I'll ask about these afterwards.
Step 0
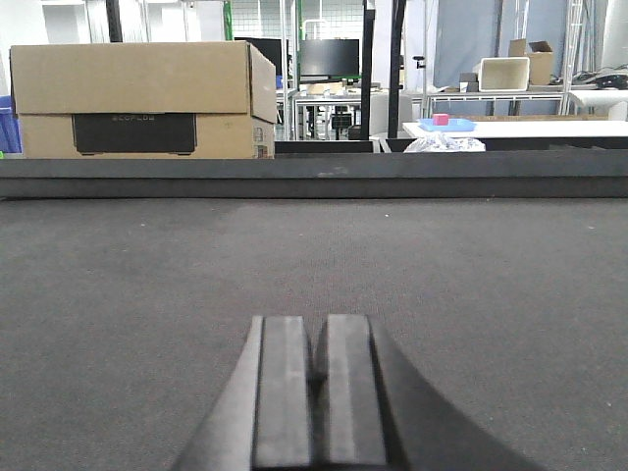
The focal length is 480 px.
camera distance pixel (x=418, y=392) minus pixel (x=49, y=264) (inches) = -22
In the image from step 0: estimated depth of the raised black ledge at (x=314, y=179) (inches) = 36
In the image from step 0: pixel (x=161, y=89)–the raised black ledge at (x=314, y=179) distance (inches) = 13
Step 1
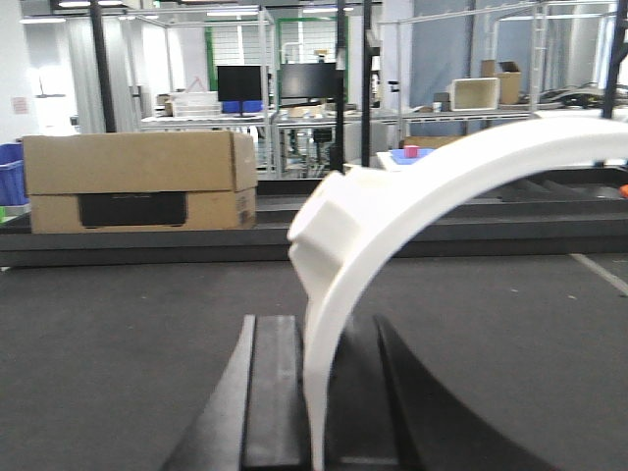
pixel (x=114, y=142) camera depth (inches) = 41
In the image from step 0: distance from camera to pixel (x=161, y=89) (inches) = 36
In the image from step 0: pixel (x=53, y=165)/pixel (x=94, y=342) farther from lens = pixel (x=53, y=165)
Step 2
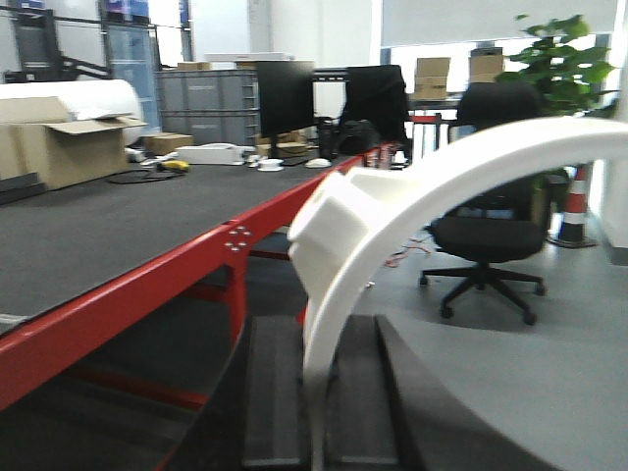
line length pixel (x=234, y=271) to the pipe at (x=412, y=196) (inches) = 52
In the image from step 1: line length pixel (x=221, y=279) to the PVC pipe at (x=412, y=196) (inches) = 37
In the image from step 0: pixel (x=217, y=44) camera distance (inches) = 35
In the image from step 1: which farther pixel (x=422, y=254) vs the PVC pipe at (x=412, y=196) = pixel (x=422, y=254)
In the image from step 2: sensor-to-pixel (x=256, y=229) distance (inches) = 58
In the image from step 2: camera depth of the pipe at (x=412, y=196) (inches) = 4
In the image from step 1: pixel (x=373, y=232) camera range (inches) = 3
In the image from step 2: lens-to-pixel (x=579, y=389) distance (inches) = 69
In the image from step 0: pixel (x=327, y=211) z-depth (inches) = 33
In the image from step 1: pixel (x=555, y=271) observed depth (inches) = 38
